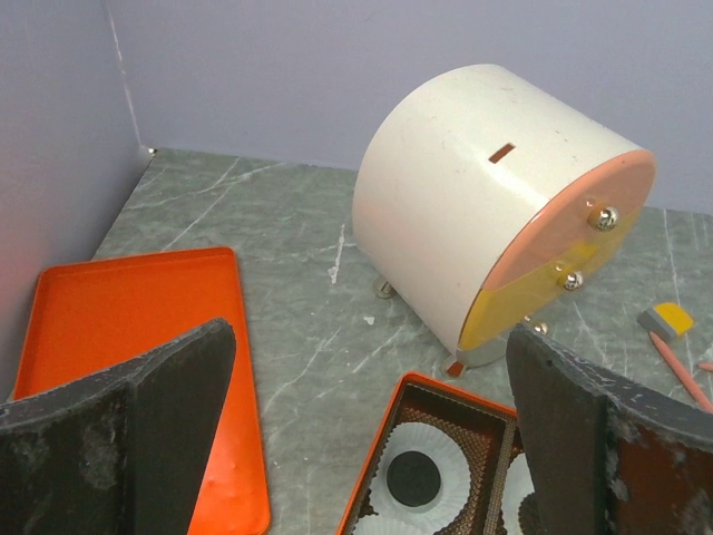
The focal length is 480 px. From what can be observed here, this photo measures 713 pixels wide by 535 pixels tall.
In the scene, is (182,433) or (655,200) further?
(655,200)

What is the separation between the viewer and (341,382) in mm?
486

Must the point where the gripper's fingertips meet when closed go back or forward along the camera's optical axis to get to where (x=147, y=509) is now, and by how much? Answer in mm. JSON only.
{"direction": "back", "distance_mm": 50}

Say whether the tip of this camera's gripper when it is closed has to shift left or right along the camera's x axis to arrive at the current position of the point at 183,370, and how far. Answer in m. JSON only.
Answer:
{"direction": "left", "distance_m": 0.044}

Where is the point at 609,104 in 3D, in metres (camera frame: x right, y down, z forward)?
(0.339, -0.218, 0.618)

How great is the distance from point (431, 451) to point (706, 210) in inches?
24.67

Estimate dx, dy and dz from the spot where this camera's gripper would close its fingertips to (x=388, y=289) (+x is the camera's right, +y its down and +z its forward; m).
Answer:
(0.034, 0.007, 0.413)

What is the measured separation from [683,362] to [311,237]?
47.1 centimetres

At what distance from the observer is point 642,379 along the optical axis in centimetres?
51.2

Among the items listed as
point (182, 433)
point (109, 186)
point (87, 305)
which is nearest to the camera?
point (182, 433)

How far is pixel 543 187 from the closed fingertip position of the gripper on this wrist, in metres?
0.23

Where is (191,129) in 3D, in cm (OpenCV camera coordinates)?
(-23.6, -19.8, 70.7)

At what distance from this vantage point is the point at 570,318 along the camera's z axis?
565 millimetres

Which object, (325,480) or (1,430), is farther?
(325,480)

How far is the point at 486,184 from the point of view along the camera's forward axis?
1.154ft

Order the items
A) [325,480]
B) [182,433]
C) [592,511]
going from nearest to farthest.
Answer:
[592,511]
[182,433]
[325,480]

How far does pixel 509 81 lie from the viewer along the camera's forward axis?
0.42 meters

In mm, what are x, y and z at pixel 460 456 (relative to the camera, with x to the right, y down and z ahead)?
(94, 170, 426)

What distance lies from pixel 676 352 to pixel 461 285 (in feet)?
1.17

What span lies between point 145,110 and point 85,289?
0.946 feet

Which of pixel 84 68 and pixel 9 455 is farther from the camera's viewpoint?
pixel 84 68

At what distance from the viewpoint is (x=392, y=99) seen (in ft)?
2.12

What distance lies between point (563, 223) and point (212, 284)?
381mm

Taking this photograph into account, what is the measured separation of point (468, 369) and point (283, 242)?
0.27m

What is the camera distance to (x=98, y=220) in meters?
0.62

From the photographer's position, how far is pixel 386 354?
511mm

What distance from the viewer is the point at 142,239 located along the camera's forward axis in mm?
596
